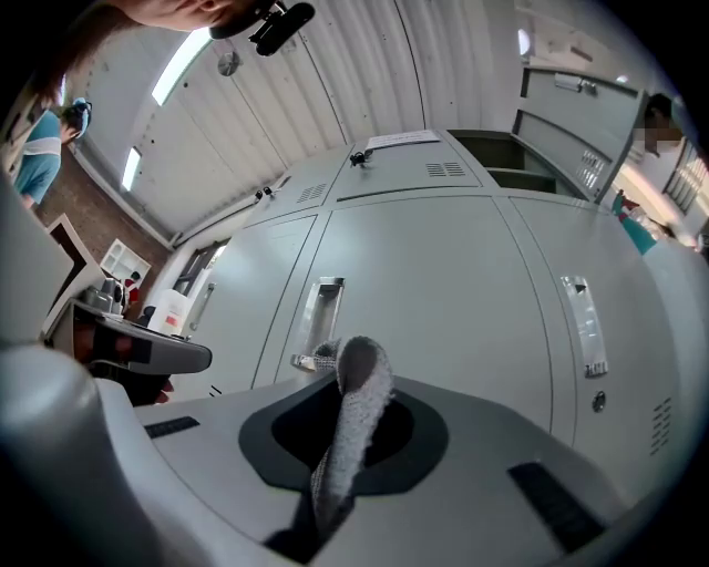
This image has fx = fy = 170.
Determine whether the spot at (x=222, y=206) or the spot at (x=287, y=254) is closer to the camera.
the spot at (x=287, y=254)
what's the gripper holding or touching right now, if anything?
it looks like it has a strip of grey fabric at the dark opening in the middle.
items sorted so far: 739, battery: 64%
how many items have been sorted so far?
739 items have been sorted so far.
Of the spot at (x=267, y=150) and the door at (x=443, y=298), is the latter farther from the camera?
no
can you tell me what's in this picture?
it's a fisheye view of a room with light grey metal cabinets, a strip of grey fabric up close, a corrugated white ceiling with strip lights, and a few people around the edges.
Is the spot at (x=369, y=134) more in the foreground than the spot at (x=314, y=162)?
no
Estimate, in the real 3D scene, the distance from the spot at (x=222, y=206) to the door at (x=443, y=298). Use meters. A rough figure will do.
3.02 m
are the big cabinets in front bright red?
no, the cabinets are light grey.
